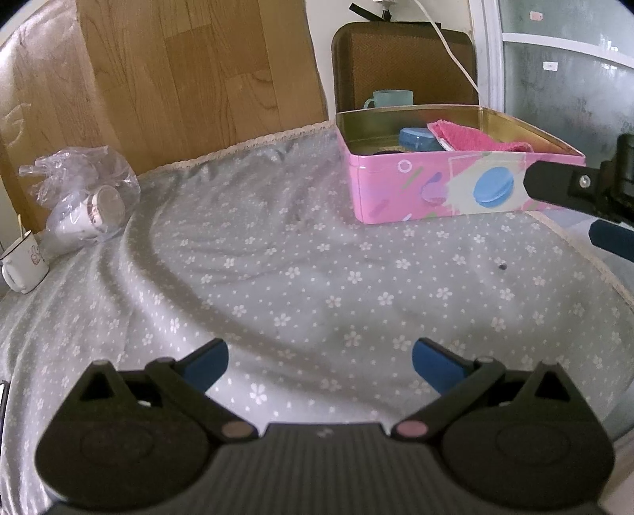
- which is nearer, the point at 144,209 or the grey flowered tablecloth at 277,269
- the grey flowered tablecloth at 277,269
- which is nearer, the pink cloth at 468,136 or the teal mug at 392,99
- the pink cloth
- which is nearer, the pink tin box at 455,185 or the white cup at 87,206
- the pink tin box
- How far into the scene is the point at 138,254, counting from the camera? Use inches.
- 12 in
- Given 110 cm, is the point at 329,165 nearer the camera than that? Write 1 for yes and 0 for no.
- 1
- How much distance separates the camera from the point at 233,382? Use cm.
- 17 cm
